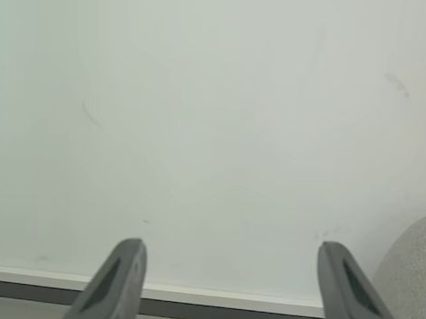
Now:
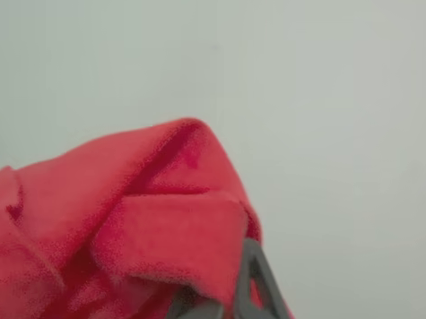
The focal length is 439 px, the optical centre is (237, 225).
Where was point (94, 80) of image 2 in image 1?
out of view
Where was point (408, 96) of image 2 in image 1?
out of view
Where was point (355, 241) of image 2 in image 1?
[264, 101]
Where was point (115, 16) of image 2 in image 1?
out of view
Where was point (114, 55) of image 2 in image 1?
out of view
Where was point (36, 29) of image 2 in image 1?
out of view
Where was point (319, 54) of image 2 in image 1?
out of view
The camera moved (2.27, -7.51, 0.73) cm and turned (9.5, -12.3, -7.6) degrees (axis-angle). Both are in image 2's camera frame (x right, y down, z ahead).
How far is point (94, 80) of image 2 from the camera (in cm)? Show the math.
In image 1: out of view, so can't triangulate
Depth by eye ≈ 65.8 cm
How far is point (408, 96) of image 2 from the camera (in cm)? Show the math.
In image 1: out of view, so can't triangulate
Depth by eye ≈ 49.5 cm
